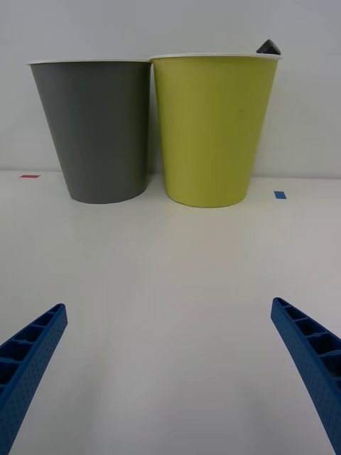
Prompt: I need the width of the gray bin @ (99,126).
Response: 16.4 centimeters

